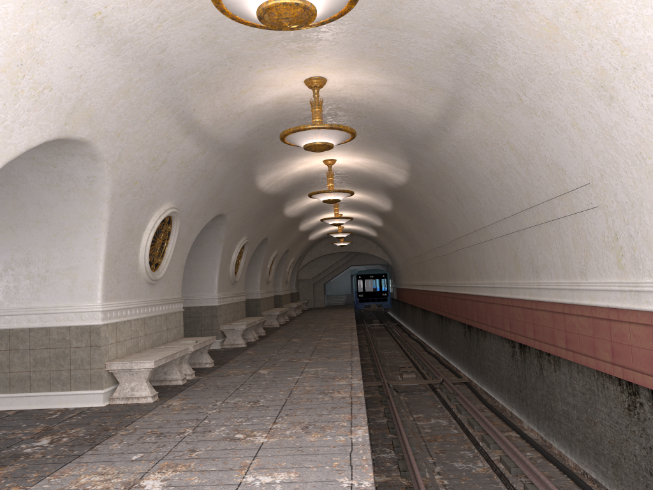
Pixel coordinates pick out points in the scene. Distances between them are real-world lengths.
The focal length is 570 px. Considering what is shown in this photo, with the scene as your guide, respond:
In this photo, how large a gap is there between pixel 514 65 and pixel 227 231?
8366 mm

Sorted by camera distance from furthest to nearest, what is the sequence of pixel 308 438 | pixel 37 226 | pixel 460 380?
pixel 460 380, pixel 37 226, pixel 308 438

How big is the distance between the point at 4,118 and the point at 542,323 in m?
6.59

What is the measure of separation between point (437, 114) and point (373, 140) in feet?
8.98

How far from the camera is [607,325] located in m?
5.66

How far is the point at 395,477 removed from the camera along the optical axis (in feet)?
22.3

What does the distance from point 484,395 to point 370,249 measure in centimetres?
2031

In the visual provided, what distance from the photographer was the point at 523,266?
324 inches

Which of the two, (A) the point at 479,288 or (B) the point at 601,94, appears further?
(A) the point at 479,288

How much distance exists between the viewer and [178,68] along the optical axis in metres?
5.86

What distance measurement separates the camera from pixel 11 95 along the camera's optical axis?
4295 millimetres

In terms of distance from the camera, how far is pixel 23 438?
5.39 meters

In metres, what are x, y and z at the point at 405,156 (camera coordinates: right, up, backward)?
(1.47, 1.65, -10.57)

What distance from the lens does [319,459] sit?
4.33 m

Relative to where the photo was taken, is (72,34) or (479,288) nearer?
(72,34)

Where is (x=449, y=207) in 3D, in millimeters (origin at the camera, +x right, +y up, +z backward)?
(2481, 767, -11428)

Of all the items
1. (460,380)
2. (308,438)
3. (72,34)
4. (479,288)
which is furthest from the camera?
(460,380)

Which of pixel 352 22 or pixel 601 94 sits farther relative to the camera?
pixel 352 22

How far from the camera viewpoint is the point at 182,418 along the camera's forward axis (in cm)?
594

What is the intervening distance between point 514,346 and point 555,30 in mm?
6075

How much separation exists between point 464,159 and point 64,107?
5621mm

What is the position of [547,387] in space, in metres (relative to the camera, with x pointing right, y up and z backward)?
(3.06, -1.97, -7.83)

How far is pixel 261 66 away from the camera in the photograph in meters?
6.69
